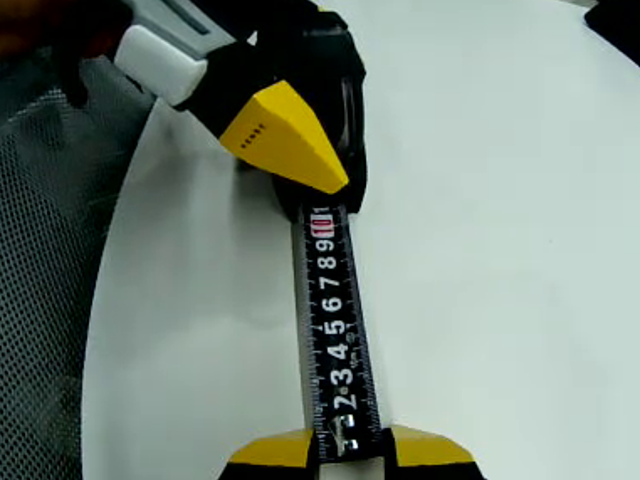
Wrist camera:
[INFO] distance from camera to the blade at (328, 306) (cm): 14
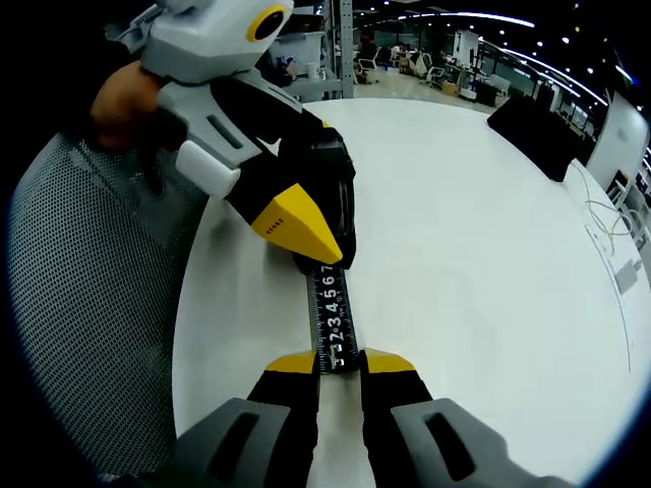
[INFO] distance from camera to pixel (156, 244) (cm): 16
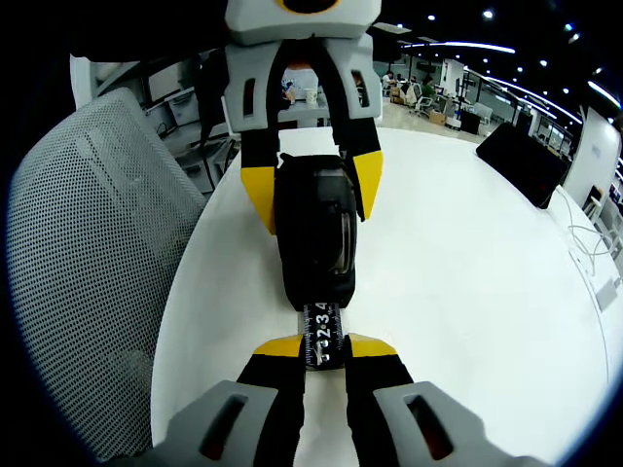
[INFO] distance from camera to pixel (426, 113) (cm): 360
